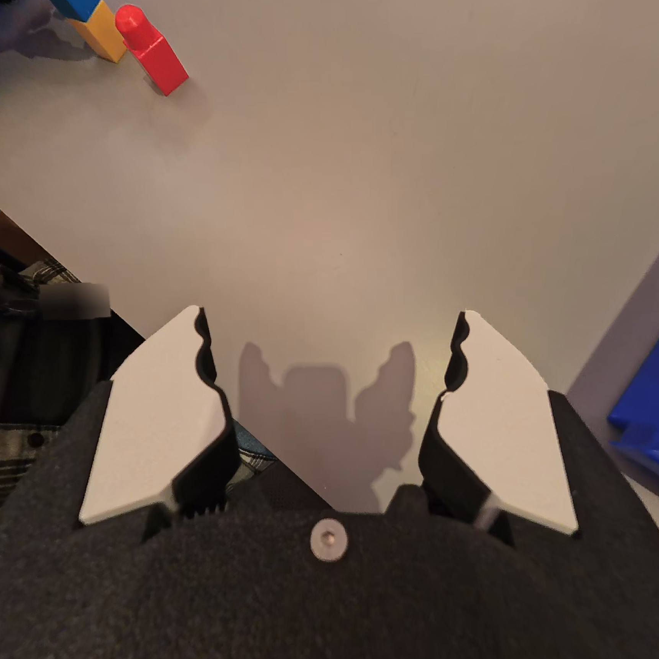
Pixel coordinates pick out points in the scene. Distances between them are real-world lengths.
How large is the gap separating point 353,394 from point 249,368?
0.086 m

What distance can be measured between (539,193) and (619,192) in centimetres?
5.4

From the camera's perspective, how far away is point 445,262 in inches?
9.41

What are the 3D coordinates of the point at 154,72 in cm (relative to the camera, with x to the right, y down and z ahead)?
(-16.7, -24.6, 29.4)

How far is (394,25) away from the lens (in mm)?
284

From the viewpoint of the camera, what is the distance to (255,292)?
0.261 m

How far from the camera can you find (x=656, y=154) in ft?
0.742

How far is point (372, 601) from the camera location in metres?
0.043

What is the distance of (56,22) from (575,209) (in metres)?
0.591

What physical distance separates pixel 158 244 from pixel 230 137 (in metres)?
0.122

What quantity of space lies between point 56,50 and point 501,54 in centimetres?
47.9

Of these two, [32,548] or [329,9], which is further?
[329,9]

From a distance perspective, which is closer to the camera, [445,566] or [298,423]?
[445,566]

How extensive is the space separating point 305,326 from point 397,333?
0.238 ft

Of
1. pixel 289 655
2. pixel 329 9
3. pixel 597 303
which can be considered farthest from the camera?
pixel 329 9

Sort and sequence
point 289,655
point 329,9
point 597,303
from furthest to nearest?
1. point 329,9
2. point 597,303
3. point 289,655

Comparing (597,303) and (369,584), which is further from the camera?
(597,303)

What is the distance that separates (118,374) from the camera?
0.086m

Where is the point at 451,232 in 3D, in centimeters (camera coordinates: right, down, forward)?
(9.6, -7.7, 24.2)

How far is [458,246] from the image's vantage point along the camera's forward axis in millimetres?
239

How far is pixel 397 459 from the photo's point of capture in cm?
22.0

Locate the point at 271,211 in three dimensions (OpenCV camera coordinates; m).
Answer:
(-0.051, -0.104, 0.272)

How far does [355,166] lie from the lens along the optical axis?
266 mm
